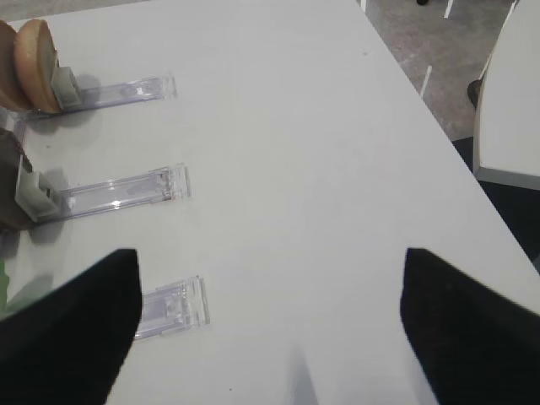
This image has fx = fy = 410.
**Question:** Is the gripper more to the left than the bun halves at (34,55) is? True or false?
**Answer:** False.

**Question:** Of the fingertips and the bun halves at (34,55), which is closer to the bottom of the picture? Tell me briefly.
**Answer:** The fingertips are closer to the bottom edge than the bun halves at (34,55).

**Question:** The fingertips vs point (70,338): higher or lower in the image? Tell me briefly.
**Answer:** The fingertips are higher in the image.

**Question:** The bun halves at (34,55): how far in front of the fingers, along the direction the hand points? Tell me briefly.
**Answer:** 27.8 cm from the fingertips.

